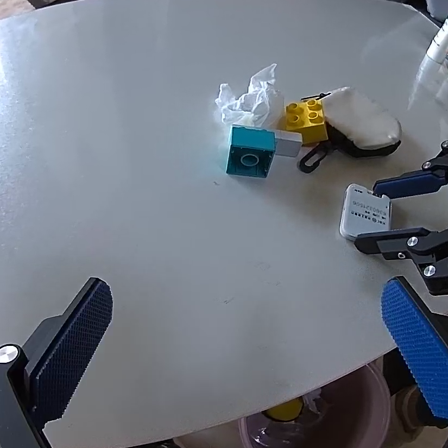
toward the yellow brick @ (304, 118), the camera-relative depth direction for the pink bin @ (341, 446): closer
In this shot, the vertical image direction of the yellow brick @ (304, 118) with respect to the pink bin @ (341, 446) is up.
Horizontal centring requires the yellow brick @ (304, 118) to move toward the left.
